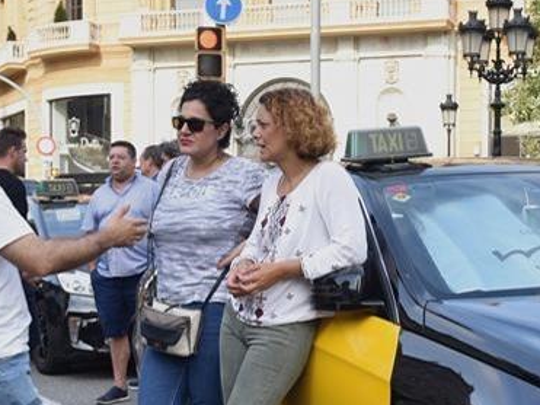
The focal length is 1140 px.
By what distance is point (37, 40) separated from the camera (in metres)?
37.7

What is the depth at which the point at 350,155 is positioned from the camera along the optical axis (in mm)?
4639

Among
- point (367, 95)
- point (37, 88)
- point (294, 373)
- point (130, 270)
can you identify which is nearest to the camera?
point (294, 373)

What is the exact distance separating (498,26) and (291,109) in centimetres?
1424

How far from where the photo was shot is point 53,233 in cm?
1067

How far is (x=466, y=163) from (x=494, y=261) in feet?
2.55

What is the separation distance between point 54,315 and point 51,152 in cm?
2572

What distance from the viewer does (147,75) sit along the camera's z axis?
3503cm

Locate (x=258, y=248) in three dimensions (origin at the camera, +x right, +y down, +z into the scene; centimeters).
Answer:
(-4, 17, 407)

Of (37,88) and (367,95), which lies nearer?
(367,95)

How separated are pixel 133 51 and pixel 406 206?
31.9 meters

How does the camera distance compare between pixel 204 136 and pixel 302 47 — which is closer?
pixel 204 136

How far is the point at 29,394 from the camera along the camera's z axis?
11.2 feet

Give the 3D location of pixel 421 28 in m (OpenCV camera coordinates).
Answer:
(4.27, -4.88, 32.26)

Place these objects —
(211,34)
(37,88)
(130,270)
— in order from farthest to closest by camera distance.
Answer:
(37,88) > (211,34) > (130,270)

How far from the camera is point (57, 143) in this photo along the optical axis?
38255mm

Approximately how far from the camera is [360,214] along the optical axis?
150 inches

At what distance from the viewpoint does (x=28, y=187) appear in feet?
41.0

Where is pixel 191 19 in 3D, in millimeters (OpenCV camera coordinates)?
(-2359, -5483, 34721)

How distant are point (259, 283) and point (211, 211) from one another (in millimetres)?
587

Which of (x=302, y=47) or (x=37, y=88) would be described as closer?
(x=302, y=47)

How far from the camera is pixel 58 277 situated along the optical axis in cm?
918

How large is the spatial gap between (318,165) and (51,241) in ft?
3.33
